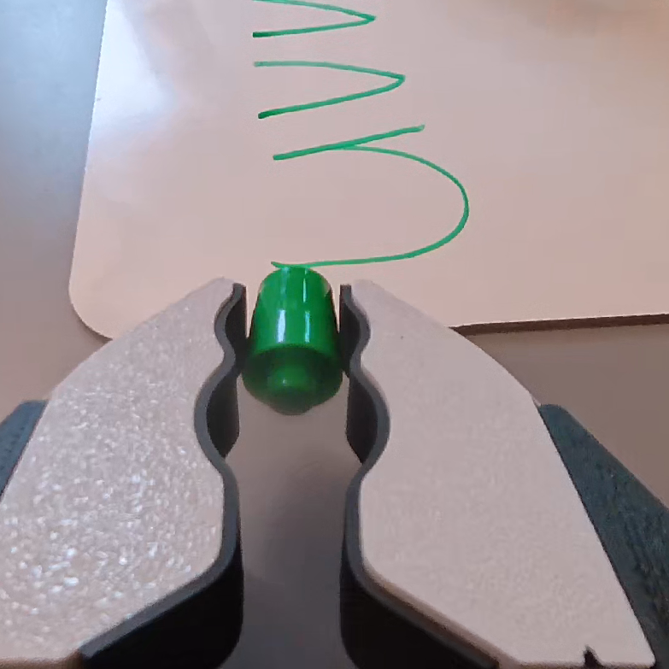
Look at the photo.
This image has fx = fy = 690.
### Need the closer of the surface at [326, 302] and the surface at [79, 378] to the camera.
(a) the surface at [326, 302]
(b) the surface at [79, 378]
(b)

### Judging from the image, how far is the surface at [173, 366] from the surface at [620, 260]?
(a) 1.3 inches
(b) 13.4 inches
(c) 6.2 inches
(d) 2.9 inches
(c)

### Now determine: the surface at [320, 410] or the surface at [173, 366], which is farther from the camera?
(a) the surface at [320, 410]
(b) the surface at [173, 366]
(a)

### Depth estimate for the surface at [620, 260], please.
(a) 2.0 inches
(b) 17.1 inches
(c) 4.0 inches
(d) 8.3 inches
(d)

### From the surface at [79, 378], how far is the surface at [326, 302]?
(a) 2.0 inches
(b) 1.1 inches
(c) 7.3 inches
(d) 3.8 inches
(a)

